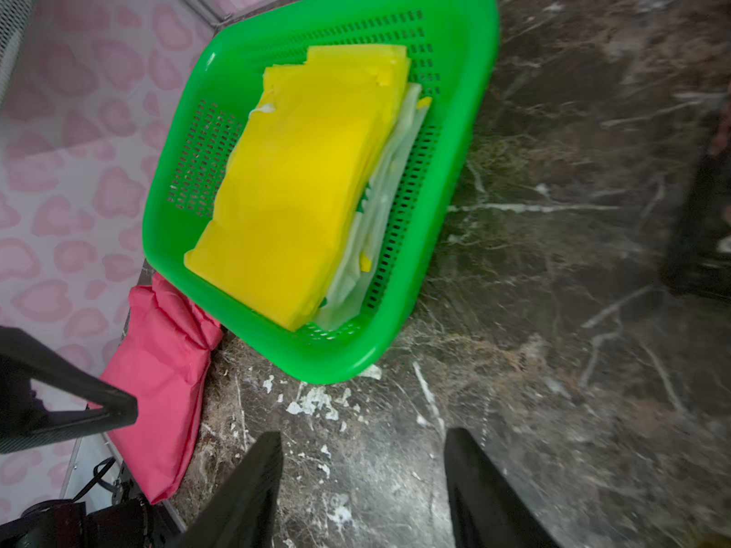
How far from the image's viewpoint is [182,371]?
1.261 ft

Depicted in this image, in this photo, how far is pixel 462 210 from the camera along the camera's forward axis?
26.2 centimetres

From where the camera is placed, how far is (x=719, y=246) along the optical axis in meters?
0.172

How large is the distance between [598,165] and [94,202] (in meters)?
0.730

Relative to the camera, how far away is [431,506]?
23.3cm

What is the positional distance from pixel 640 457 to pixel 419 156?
0.252 meters

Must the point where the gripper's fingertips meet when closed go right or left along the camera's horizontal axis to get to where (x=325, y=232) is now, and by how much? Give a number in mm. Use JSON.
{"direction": "left", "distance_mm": 30}

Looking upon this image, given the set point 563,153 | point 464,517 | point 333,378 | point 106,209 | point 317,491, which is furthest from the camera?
point 106,209

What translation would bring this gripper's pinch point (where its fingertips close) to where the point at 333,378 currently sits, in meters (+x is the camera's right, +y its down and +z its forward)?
(-0.017, 0.008, 0.090)

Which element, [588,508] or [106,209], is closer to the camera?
[588,508]

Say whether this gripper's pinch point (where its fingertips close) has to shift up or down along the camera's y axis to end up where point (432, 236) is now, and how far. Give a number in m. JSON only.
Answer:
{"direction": "up", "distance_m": 0.071}

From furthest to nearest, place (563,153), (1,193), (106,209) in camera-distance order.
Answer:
(106,209) → (1,193) → (563,153)

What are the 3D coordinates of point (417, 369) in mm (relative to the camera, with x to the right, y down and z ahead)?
(43, 74, 258)

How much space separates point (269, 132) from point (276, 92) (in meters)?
0.048

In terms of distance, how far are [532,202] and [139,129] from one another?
681 millimetres

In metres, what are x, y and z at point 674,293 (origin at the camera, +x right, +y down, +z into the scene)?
(0.181, 0.011, 0.185)

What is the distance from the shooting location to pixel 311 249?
0.248 meters

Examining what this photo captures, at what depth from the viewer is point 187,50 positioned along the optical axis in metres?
0.601

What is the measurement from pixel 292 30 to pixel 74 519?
0.549m

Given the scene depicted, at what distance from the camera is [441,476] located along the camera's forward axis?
23.3 cm

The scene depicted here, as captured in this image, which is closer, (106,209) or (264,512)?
(264,512)

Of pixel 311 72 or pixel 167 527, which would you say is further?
pixel 167 527

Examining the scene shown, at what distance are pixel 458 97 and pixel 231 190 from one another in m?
0.242

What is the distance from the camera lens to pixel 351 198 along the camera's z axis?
24.3 cm

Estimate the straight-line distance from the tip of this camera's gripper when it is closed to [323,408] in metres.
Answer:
0.220

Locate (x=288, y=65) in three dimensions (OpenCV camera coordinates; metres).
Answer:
(-0.081, -0.205, 0.322)

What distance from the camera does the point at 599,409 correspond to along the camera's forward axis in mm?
193
